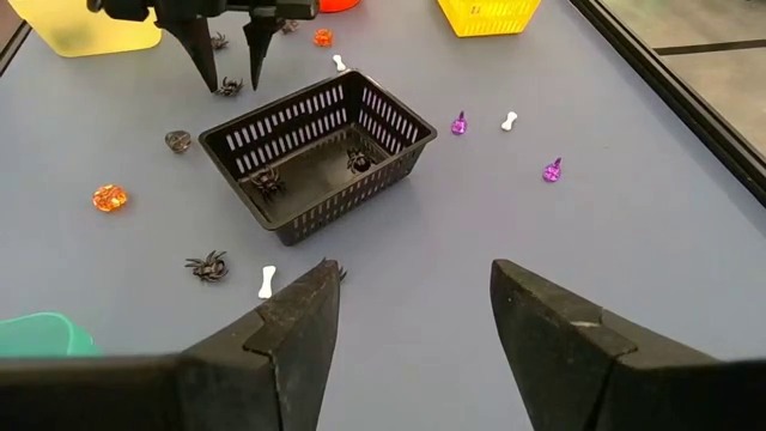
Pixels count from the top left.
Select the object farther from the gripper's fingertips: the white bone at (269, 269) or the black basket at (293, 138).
the black basket
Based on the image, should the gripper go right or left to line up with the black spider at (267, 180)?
left
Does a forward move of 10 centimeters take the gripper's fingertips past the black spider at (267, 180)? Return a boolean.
false
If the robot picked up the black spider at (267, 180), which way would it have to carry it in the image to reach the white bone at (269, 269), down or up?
down
